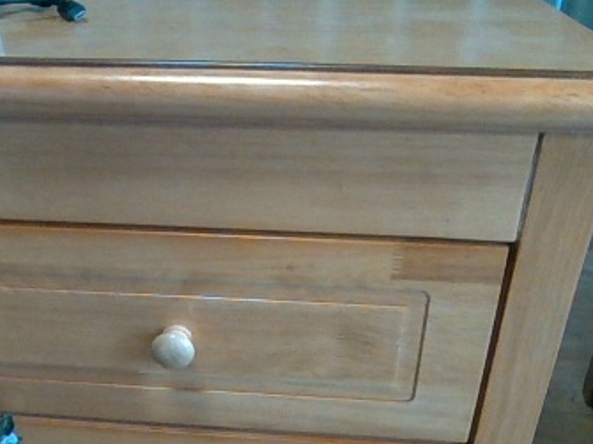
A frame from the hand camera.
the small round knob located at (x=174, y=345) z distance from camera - 0.401 meters
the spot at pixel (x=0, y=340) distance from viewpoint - 0.424 meters
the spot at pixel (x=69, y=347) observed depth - 0.426 meters
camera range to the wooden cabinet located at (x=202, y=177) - 0.365 meters
